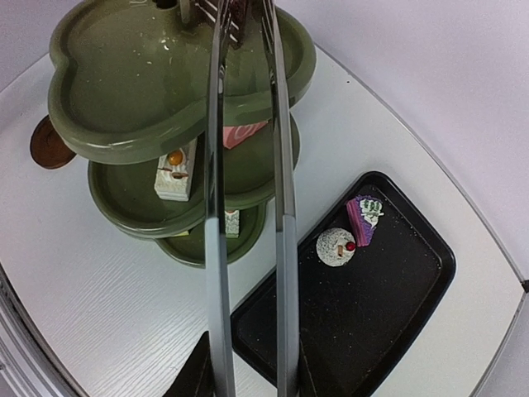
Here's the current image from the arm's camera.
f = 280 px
<question>For the white round cake at (335, 244) to reach the black tray at (364, 309), which vertical direction in the image does it need to move?
(A) down
(B) up</question>
<answer>(A) down</answer>
<question>gripper too close to the pink wedge cake at (364, 208). which way should it move sideways, left or right?
(A) right
(B) left</question>
<answer>(B) left</answer>
<question>In the frame, is the white round cake at (335, 244) left or right of the gripper jaws?
(A) right
(B) left</question>
<answer>(A) right</answer>
